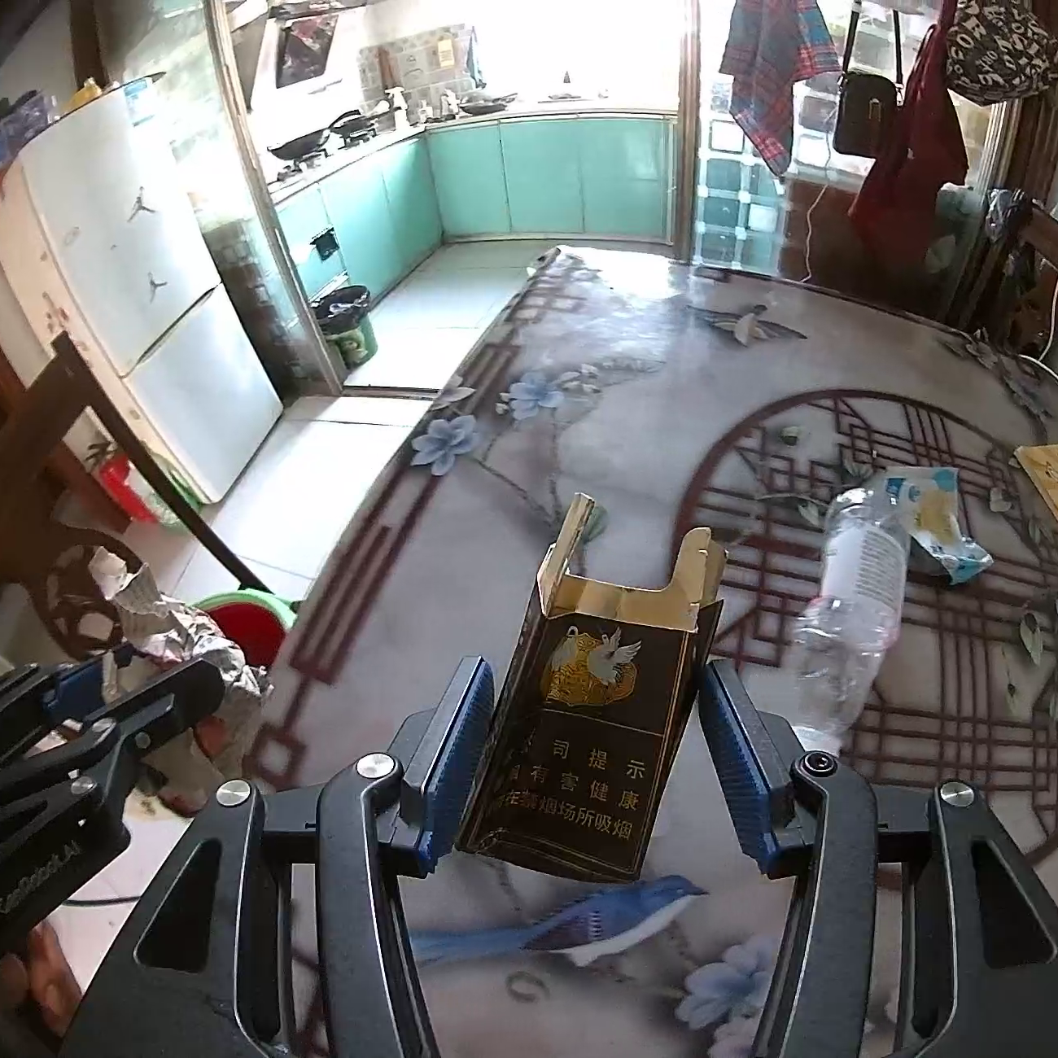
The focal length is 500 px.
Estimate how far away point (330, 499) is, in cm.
136.8
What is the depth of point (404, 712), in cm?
26.8
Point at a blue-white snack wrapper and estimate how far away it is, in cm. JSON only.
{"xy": [936, 522], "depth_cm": 31.1}
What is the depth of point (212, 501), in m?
1.37
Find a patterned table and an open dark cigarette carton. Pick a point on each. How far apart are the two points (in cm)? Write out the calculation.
Patterned table: at (602, 391), depth ≈ 42.2 cm
Open dark cigarette carton: at (602, 717), depth ≈ 10.7 cm
Difference in the image plane ≈ 16.4 cm
Depth difference = 42.2 − 10.7 = 31.5 cm
Total distance = √(difference in the image plane² + depth difference²) = √(16.4² + 31.5²) = 35.5 cm
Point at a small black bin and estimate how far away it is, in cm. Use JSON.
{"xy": [346, 326], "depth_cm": 162.2}
